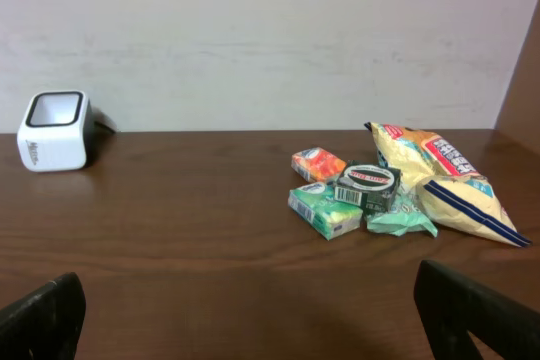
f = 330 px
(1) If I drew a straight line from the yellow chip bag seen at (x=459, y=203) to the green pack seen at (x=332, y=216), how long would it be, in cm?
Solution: About 13.3 centimeters
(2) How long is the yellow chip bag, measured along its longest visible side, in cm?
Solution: About 19.5 centimeters
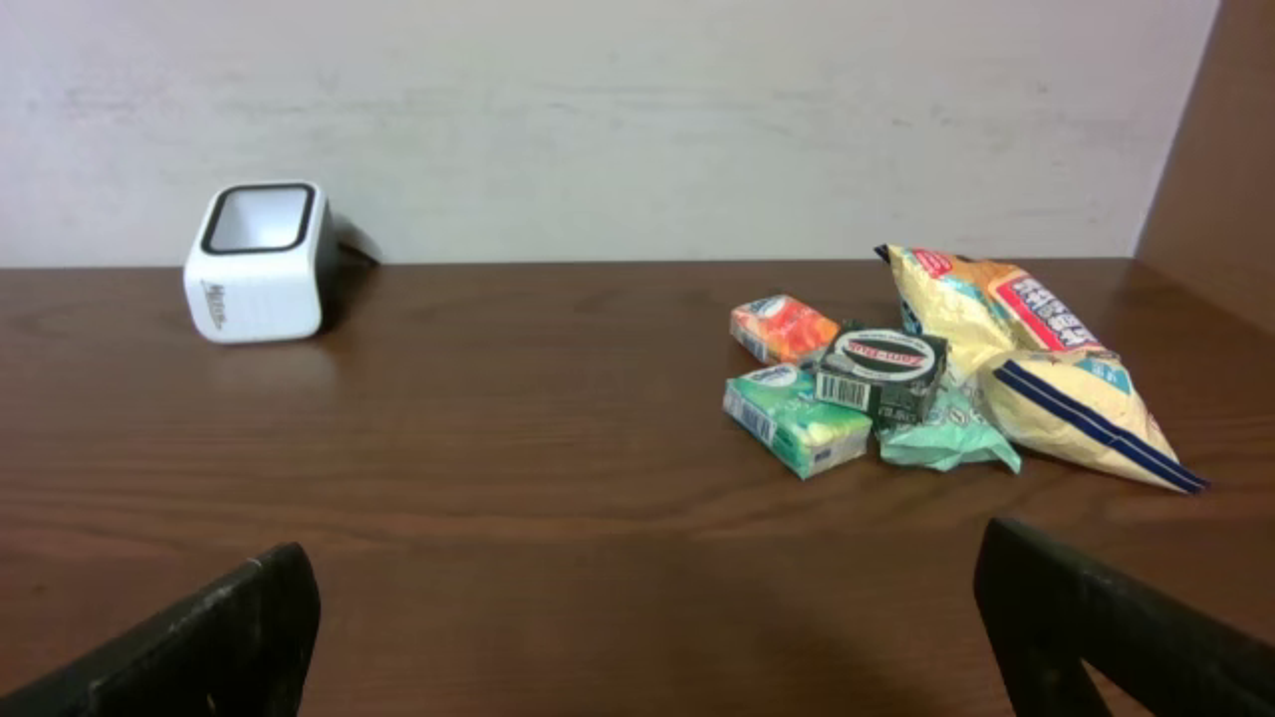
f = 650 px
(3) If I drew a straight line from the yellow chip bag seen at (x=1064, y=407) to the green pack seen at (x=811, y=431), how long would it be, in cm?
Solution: About 13.3 centimeters
